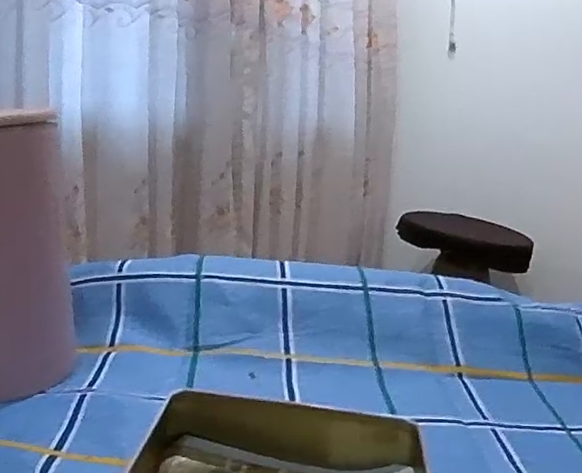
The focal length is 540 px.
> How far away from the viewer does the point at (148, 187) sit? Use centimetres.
about 132.0 centimetres
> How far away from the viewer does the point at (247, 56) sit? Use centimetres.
about 158.3 centimetres
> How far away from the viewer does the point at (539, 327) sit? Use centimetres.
about 48.3 centimetres
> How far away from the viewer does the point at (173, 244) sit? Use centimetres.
about 146.9 centimetres
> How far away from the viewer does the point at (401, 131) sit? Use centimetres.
about 269.3 centimetres
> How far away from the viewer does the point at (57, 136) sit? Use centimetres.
about 36.8 centimetres
